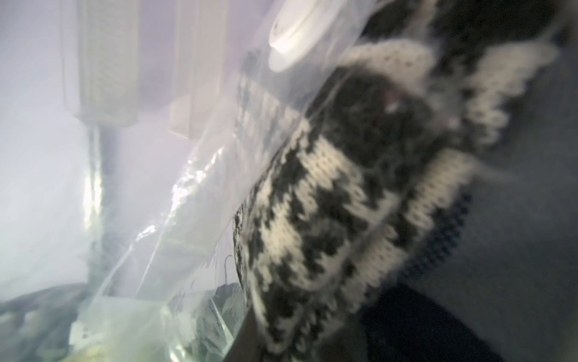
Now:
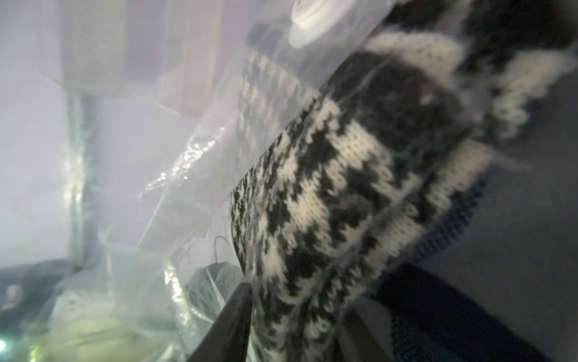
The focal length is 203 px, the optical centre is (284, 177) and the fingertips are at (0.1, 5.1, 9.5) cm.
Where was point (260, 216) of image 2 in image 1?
[244, 247]
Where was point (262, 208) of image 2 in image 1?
[244, 238]
